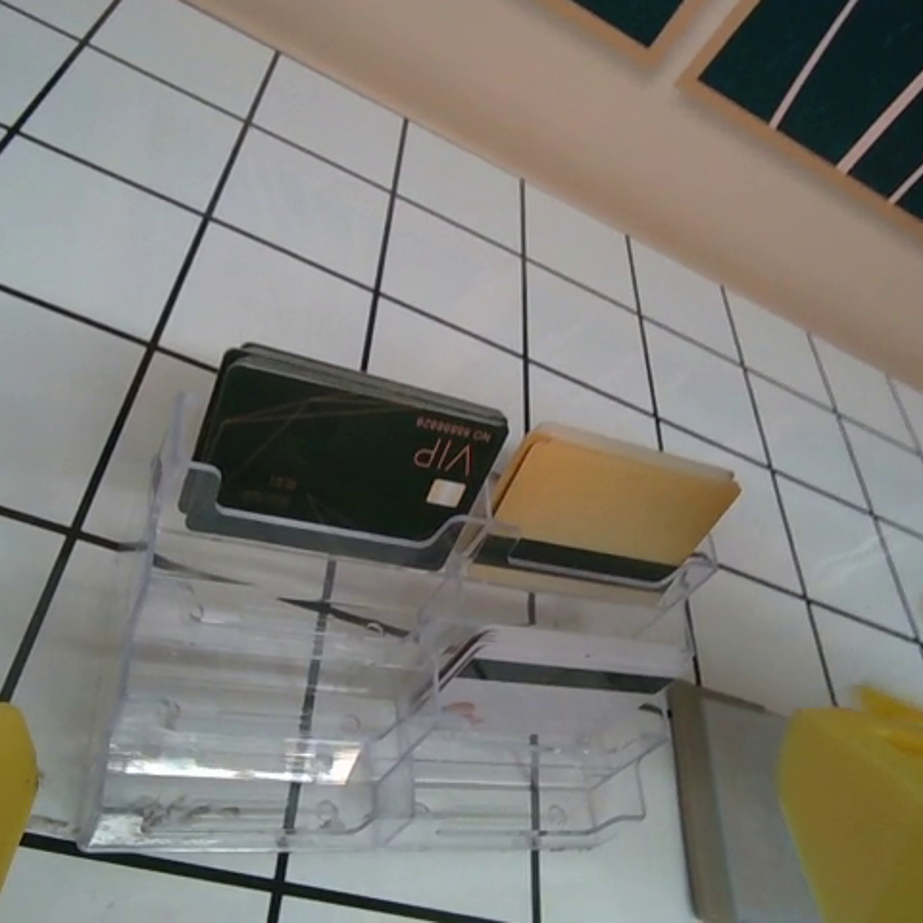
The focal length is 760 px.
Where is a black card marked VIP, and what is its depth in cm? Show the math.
Position in the image: (345, 452)
Edges: (200, 430), (471, 503)
Apparent size = √((471 - 200)² + (503 - 430)²) = 281 px
Real size ≈ 8.6 cm
Distance from the camera = focal length × real size / apparent size = 760 × 8.6 / 281 = 23.3 cm
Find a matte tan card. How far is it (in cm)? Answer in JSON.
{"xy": [612, 504], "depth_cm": 25.2}
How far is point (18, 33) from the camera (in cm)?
41.0
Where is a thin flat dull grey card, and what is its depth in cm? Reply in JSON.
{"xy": [737, 818], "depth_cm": 33.1}
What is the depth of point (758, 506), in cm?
48.4
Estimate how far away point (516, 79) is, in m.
0.55
